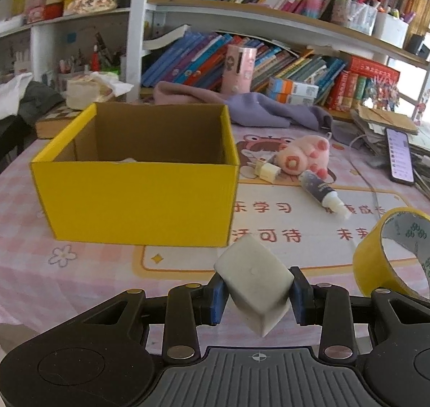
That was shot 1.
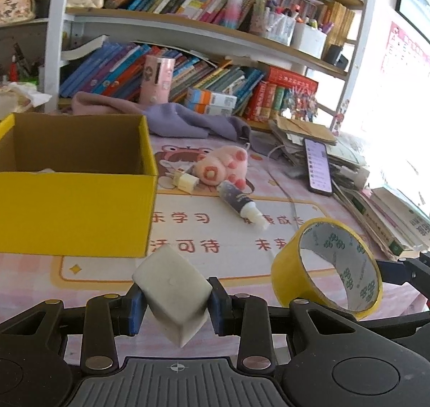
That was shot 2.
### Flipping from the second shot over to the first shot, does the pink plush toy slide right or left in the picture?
right

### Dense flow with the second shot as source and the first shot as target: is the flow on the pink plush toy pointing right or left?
right

